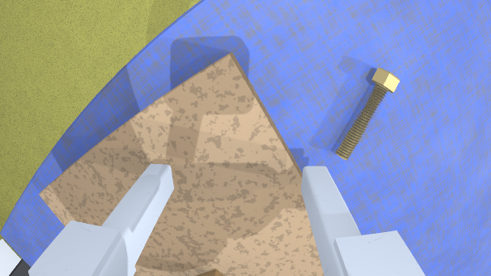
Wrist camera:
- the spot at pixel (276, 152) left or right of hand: Right
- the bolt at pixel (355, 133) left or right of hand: Right
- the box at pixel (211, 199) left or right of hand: Left
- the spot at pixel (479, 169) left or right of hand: Right
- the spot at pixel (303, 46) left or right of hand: Right
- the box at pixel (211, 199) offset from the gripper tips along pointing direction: 0.01 m
